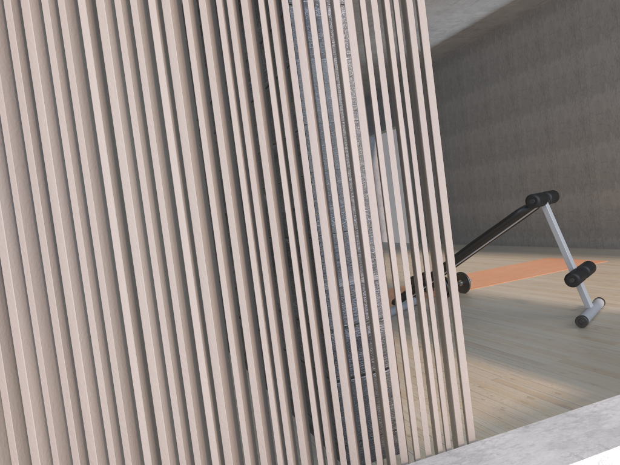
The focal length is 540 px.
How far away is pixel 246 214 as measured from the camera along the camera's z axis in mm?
1040

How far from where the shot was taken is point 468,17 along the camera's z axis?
617 cm

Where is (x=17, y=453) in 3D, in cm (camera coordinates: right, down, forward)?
(-49, 37, 90)

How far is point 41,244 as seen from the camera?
3.02 ft

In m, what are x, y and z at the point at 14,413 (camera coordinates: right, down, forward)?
(-0.50, 0.31, 0.91)

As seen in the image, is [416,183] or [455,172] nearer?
[416,183]

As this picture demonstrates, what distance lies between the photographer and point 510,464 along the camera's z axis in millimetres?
1087

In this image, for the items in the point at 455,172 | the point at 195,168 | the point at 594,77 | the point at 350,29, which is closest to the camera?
the point at 195,168

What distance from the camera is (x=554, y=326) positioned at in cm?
299

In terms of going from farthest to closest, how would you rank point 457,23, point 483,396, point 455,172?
1. point 455,172
2. point 457,23
3. point 483,396

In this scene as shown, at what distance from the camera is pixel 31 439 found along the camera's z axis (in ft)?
3.00

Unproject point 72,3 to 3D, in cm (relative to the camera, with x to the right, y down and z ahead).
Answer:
(-42, -41, 96)

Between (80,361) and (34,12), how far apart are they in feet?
1.99

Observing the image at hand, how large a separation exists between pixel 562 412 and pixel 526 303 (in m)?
1.86

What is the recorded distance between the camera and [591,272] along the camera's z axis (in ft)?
10.3

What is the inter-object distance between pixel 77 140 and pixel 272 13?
0.45 meters

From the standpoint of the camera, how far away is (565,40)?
19.1 feet

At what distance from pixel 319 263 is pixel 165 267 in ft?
0.99

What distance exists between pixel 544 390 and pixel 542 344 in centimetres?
63

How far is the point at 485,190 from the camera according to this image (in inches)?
291

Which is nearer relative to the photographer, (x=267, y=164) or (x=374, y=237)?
(x=267, y=164)

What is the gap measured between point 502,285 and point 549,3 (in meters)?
3.53

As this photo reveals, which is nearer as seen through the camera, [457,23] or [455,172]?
[457,23]
